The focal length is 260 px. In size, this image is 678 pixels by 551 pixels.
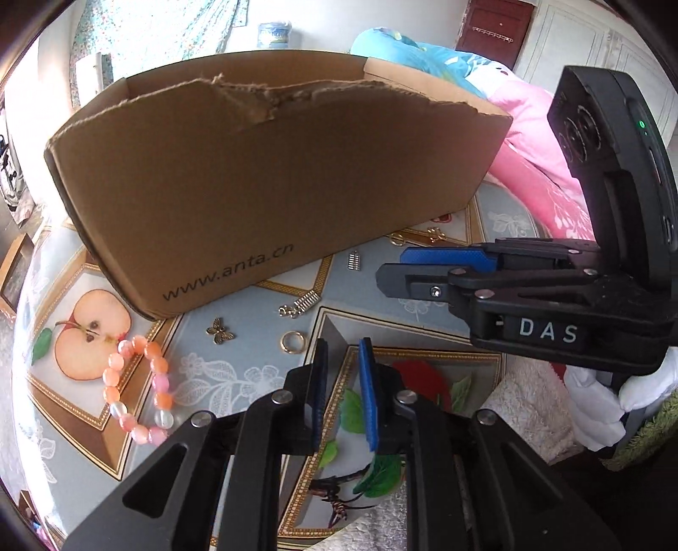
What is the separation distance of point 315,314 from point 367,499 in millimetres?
104

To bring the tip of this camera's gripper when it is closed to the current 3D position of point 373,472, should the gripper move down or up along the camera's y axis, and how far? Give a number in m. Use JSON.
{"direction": "down", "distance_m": 0.054}

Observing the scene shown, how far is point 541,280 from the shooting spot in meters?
0.076

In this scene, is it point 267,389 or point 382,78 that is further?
point 382,78

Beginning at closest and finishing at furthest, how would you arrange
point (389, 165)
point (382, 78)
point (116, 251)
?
1. point (116, 251)
2. point (389, 165)
3. point (382, 78)

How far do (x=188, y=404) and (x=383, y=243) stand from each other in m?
0.164

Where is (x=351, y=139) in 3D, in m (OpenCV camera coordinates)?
(0.005, -0.064, 0.102)

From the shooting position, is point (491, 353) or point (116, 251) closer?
point (116, 251)

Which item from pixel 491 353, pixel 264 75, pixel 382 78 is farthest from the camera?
pixel 382 78

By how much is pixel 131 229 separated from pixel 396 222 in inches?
6.58

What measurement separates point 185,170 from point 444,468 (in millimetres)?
117

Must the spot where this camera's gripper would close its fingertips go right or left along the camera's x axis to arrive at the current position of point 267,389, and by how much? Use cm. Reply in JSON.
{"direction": "left", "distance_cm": 3.5}

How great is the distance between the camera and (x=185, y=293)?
11.8cm

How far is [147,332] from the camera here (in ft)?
0.385

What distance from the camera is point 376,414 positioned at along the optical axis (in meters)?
0.074

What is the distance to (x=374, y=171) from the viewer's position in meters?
0.128

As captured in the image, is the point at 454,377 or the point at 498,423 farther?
the point at 454,377

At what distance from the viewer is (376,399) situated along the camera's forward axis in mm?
79

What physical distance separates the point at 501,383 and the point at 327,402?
4.52 inches

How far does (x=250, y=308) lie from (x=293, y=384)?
67 mm

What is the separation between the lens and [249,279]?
14.2 centimetres

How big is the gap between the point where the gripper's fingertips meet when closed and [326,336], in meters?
0.013

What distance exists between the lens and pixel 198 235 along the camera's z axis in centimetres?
9.7

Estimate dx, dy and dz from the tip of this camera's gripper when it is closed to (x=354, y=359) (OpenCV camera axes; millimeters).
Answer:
(8, 4, 3)

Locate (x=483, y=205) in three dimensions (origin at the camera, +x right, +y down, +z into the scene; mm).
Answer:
(161, -90, 250)

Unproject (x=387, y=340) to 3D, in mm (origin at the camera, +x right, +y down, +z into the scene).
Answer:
(27, 31, 143)

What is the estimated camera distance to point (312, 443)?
6.6 cm
